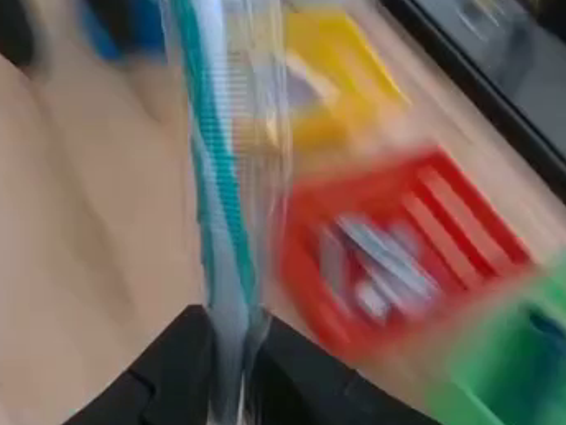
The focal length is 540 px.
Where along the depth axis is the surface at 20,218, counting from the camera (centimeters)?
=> Around 33.4 cm
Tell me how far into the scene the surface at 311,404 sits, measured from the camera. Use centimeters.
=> Around 6.6 cm
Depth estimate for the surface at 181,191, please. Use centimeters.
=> Around 38.9 cm
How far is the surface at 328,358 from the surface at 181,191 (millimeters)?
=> Around 321 mm
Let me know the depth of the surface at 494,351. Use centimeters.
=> Around 34.7 cm
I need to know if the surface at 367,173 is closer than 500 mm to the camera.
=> Yep
